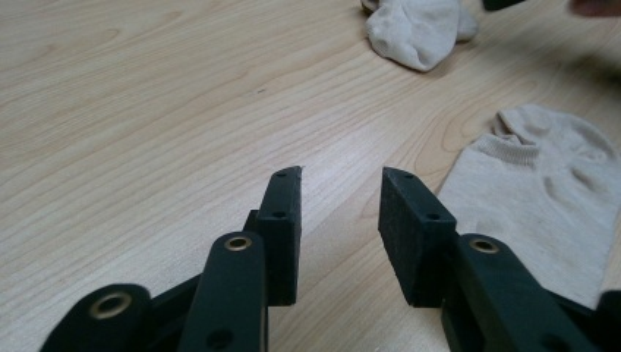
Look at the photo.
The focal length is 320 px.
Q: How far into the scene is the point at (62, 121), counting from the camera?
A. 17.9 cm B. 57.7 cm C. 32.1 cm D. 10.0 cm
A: A
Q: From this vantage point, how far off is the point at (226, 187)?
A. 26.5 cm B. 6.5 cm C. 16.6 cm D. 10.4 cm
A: C
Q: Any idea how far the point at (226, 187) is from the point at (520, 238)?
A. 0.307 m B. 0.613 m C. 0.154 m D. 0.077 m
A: C
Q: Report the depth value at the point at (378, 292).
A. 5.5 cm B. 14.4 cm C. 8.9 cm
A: B
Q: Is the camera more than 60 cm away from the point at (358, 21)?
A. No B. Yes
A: A
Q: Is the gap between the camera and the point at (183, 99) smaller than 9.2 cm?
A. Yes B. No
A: B
